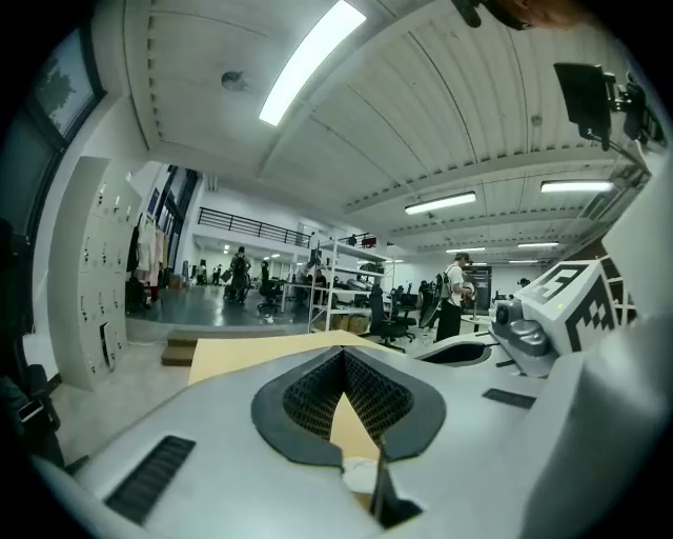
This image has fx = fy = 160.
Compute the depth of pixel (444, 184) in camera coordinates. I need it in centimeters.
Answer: Approximately 189.2 cm.
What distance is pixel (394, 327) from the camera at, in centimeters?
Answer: Approximately 241.9 cm.
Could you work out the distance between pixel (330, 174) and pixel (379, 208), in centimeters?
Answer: Approximately 144.1 cm.
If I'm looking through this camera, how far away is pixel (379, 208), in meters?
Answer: Approximately 3.338 m.
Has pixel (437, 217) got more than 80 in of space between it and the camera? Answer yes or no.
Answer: Yes.
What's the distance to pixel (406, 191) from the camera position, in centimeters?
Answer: Approximately 233.7 cm.
